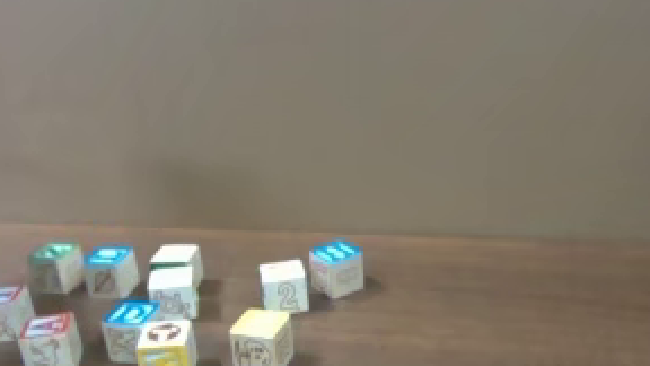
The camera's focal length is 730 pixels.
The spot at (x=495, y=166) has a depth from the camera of 60.4 cm.
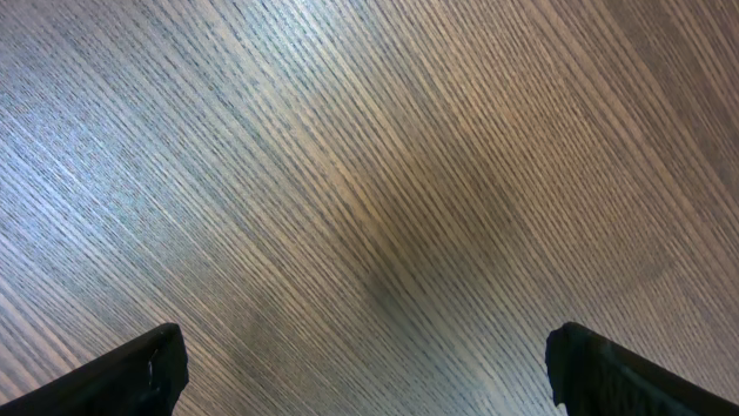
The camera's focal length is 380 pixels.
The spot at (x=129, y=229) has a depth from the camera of 14.6 cm.
